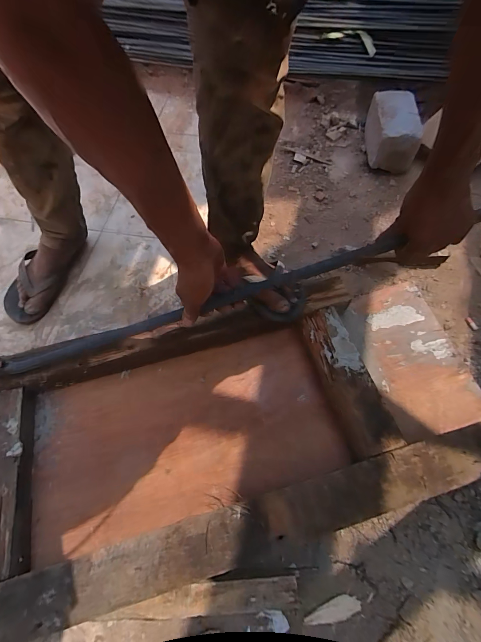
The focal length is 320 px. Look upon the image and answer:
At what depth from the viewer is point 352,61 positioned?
95.5 cm

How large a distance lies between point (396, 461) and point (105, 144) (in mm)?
542

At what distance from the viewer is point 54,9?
0.224 meters

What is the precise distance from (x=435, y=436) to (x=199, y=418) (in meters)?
0.390

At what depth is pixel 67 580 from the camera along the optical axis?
406 millimetres

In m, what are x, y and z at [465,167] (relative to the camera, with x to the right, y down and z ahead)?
(0.256, -0.175, 0.363)

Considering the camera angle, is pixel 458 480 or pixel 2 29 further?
pixel 458 480

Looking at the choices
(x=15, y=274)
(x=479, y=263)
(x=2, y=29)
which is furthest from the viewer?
(x=15, y=274)

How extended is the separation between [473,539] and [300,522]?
0.295 meters

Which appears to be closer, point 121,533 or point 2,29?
point 2,29

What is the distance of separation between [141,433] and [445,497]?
20.34 inches

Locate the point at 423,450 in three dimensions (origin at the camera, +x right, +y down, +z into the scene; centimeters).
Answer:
(27.4, 19.4, 47.8)

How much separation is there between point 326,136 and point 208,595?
1.055m

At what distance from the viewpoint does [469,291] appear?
2.198 feet

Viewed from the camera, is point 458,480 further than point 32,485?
No

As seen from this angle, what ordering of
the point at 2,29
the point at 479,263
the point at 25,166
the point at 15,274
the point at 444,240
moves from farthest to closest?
the point at 15,274 > the point at 479,263 > the point at 25,166 > the point at 444,240 > the point at 2,29

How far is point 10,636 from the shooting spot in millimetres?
377

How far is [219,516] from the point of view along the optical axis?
440 mm

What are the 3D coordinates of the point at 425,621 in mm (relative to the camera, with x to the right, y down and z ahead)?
(263, 426, 453)

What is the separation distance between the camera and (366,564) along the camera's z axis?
19.18 inches

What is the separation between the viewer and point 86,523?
0.487m

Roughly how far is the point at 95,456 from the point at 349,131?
1010 millimetres

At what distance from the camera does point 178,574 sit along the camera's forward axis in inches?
16.15
